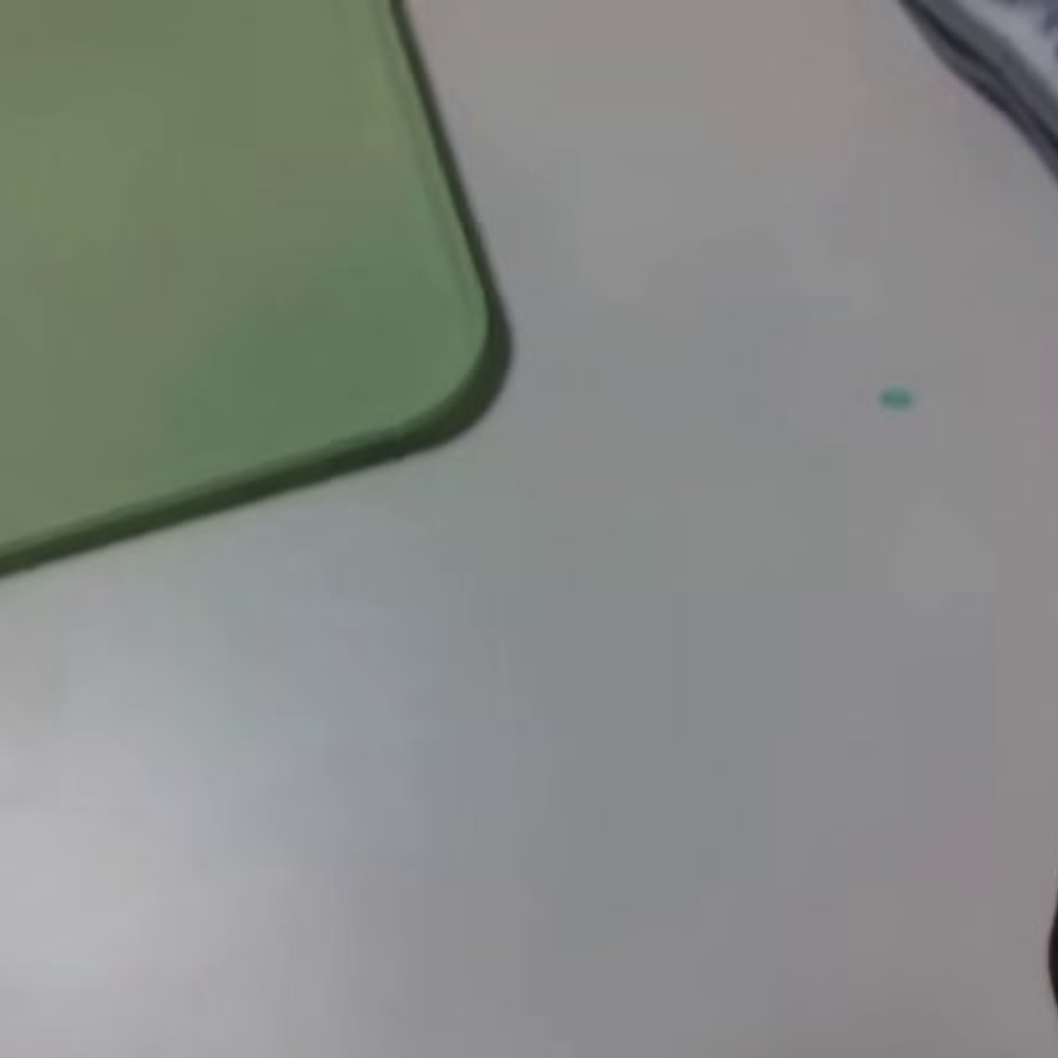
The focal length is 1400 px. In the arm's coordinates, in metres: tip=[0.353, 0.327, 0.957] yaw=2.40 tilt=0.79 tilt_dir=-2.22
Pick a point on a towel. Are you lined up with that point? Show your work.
Towel: pixel (1054, 61)
Going straight down, the gripper lands at: (522, 1046)
Offset right in the picture: about 0.155 m
Offset up in the picture: about 0.252 m
Picture right, in the arm's axes = (cos(yaw), sin(yaw)) = (cos(2.40), sin(2.40)) = (-0.737, 0.675)
Picture up, in the arm's axes = (-sin(yaw), cos(yaw)) = (-0.675, -0.737)
Move = offset right * picture right + offset up * picture up = 0.155 * (-0.737, 0.675) + 0.252 * (-0.675, -0.737) = (-0.284, -0.081) m
Target = tip + move = (0.353, 0.327) + (-0.284, -0.081) = (0.069, 0.246) m
Distance to move = sqrt((-0.284)^2 + (-0.081)^2) = 0.295 m
Lined up (within 0.02 m)? 0.295 >= 0.02, so no
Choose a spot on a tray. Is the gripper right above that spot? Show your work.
Tray: pixel (33, 252)
Going straight down, the gripper lands at: (522, 1046)
Offset right in the picture: about -0.134 m
Offset up in the picture: about 0.220 m
Picture right, in the arm's axes = (cos(yaw), sin(yaw)) = (cos(2.40), sin(2.40)) = (-0.737, 0.675)
Picture up, in the arm's axes = (-sin(yaw), cos(yaw)) = (-0.675, -0.737)
Move = offset right * picture right + offset up * picture up = -0.134 * (-0.737, 0.675) + 0.220 * (-0.675, -0.737) = (-0.050, -0.253) m
Target = tip + move = (0.353, 0.327) + (-0.050, -0.253) = (0.303, 0.074) m
Distance to move = sqrt((-0.050)^2 + (-0.253)^2) = 0.258 m
Lined up (within 0.02 m)? 0.258 >= 0.02, so no
